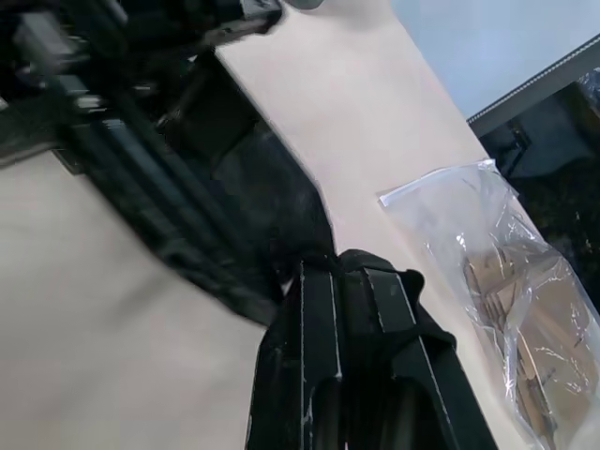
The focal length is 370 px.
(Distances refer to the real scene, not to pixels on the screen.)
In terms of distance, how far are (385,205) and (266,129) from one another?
0.275m

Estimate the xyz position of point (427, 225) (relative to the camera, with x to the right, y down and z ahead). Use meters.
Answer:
(0.142, 0.001, 0.398)

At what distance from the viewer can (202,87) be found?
0.110 metres

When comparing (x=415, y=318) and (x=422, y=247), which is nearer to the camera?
(x=415, y=318)

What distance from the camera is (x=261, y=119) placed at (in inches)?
4.74

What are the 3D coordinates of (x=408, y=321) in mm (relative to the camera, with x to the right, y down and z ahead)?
(20, 17, 67)

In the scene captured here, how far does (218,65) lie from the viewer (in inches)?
4.45

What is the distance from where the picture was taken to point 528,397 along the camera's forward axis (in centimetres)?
35.9

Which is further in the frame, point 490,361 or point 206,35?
point 490,361

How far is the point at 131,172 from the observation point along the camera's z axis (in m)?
0.090

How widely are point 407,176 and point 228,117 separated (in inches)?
13.29

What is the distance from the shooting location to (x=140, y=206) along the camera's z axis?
0.090 m

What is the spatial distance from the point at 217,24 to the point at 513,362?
1.317ft

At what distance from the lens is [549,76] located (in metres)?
0.724

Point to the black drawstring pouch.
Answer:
(281, 215)

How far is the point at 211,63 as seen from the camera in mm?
111

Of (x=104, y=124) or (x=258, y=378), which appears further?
(x=104, y=124)

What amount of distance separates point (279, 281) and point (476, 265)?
357mm
